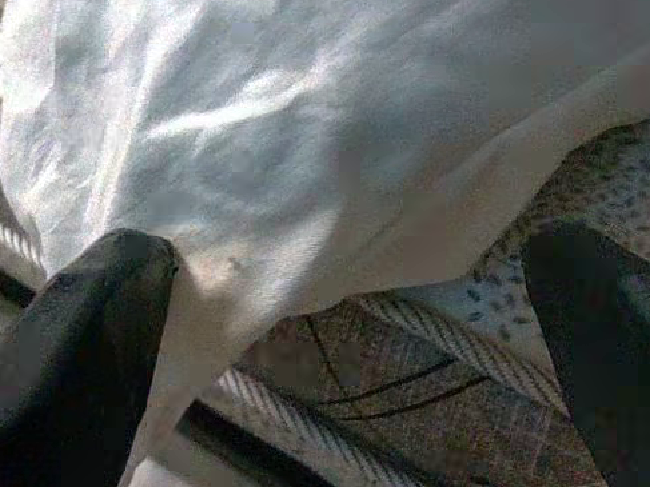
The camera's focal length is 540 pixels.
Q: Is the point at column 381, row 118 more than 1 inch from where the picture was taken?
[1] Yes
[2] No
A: [1]
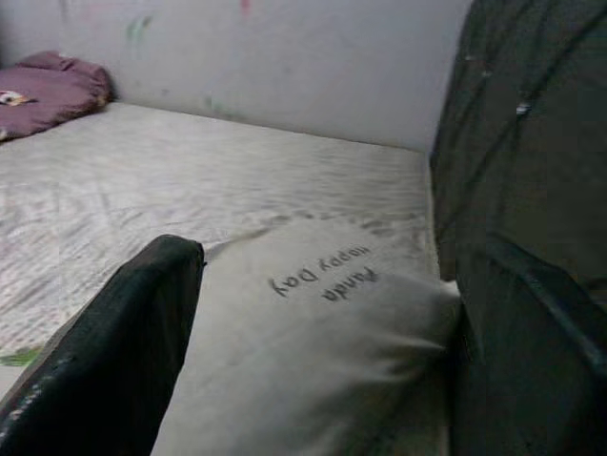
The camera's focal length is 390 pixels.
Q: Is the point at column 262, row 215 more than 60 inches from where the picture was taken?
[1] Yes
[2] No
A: [2]
